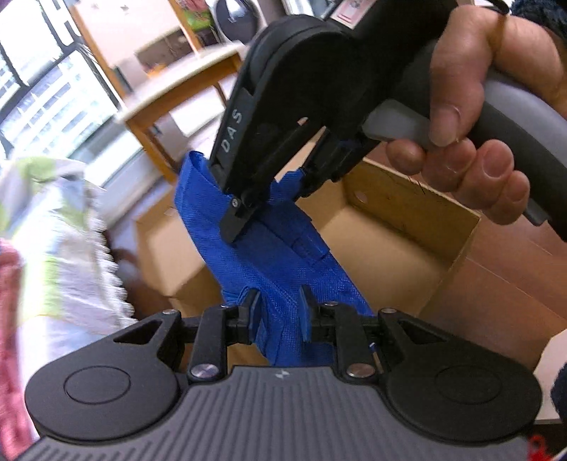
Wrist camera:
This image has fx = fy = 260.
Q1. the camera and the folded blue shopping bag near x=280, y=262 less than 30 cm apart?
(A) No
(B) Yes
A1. (B)

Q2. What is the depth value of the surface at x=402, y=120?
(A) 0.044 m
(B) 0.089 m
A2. (B)

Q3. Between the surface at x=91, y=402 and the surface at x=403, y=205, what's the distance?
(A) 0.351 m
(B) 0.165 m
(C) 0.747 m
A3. (A)

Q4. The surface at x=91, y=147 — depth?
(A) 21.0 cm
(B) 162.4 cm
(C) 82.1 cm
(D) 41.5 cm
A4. (B)

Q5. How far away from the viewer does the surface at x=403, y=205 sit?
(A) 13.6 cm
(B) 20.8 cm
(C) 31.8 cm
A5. (C)

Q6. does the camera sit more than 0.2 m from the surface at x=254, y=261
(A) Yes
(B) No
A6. (B)

